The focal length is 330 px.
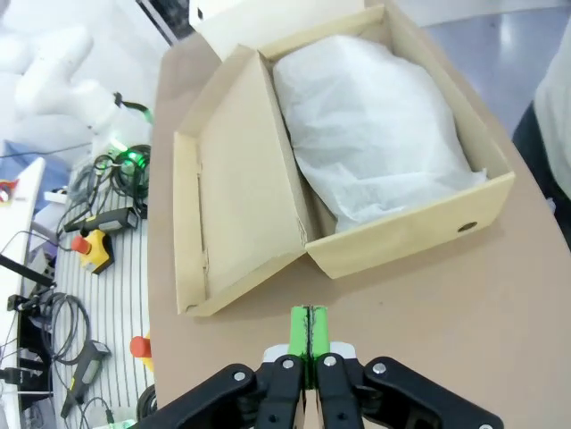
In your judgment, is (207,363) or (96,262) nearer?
(207,363)

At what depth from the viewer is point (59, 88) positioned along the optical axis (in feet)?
2.11

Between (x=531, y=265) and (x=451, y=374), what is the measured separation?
146mm

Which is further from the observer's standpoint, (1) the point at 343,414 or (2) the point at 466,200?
(2) the point at 466,200

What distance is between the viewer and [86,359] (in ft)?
1.92

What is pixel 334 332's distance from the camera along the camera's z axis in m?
0.35

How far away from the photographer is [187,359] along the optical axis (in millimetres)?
419

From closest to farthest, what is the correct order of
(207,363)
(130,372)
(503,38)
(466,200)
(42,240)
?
(466,200) → (207,363) → (130,372) → (42,240) → (503,38)

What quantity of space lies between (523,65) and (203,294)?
185.9cm

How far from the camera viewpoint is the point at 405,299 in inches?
13.03

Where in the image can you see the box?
[242,188]

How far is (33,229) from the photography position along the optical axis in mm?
905

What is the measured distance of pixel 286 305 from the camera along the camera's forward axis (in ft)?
1.28

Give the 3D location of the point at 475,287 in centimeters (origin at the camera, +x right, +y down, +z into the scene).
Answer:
(21.2, 6.7, 29.9)

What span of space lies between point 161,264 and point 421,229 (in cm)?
39.7

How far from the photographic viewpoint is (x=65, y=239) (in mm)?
845

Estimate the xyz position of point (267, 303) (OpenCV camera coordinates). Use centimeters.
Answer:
(-1.2, 9.9, 40.3)

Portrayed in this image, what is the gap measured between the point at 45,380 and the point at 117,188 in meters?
0.58
